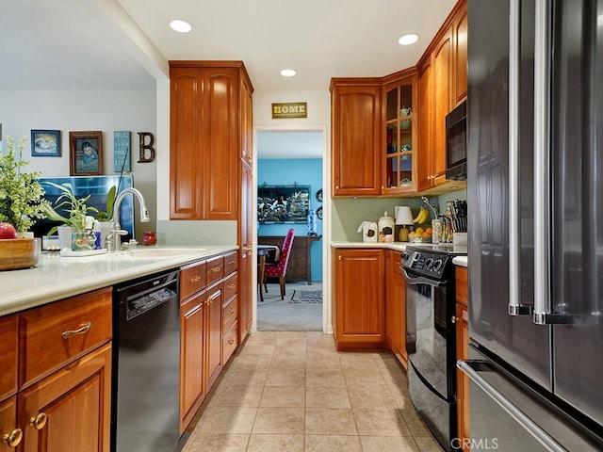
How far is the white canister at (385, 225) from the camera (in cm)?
337.5
